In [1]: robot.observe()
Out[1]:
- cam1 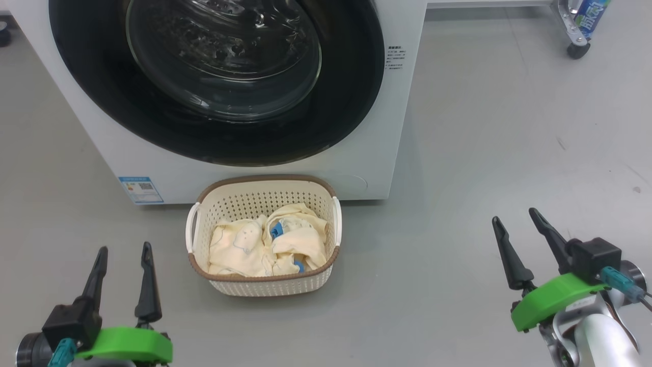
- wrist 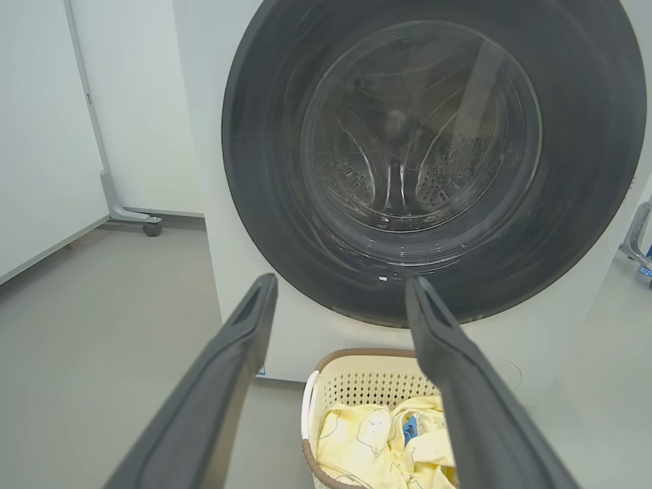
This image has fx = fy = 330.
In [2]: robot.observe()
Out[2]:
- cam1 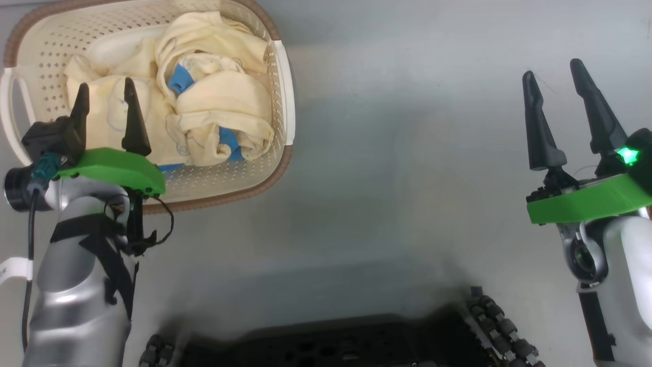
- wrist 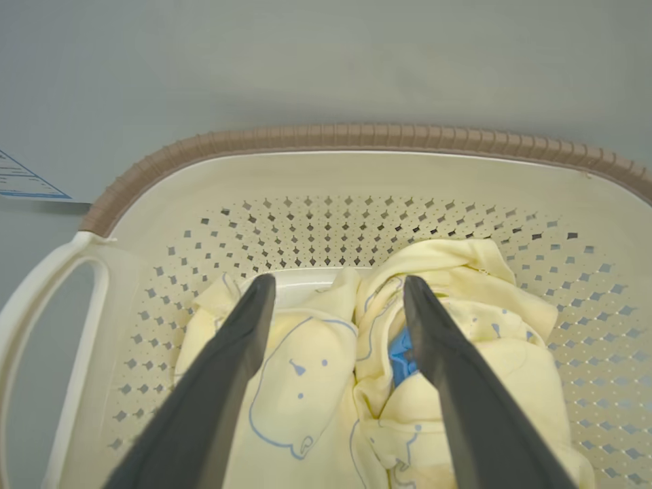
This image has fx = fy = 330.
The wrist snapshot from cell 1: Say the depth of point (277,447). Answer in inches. 21.7
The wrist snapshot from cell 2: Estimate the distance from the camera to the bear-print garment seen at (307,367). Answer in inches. 6.5
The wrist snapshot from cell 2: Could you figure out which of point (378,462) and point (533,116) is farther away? point (378,462)
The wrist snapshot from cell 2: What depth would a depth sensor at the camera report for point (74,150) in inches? 7.9
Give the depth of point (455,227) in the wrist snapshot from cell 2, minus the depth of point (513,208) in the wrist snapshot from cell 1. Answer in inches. -8.4
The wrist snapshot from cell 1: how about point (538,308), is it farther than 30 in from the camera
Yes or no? no
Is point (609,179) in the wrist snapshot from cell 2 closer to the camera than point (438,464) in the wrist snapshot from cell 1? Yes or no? yes
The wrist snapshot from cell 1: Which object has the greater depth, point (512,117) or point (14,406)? point (14,406)
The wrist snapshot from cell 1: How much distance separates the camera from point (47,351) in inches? 28.4
